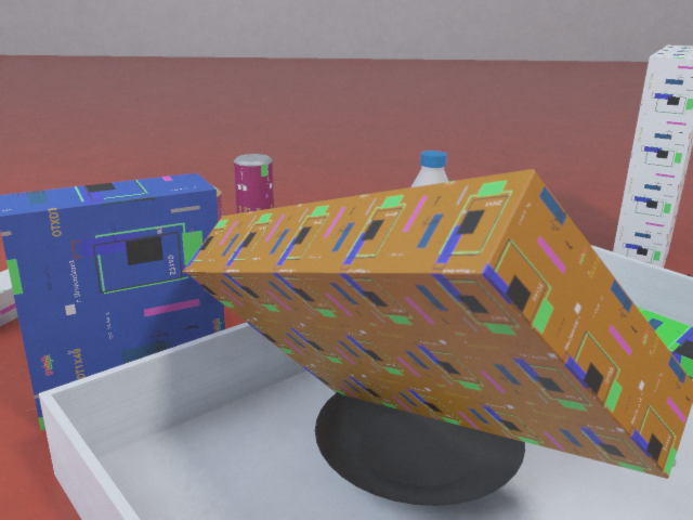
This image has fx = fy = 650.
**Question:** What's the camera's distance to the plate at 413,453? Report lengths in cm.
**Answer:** Maybe 52.2cm.

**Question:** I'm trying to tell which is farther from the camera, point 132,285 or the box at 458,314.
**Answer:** Point 132,285 is the more distant one.

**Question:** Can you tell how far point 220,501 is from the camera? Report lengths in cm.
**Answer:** That's 47.6cm.

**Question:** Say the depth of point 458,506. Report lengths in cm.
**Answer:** Close to 47.5cm.

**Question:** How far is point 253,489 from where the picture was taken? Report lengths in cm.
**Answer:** The depth is 48.8cm.

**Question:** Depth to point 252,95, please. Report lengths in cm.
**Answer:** 227.4cm from the camera.

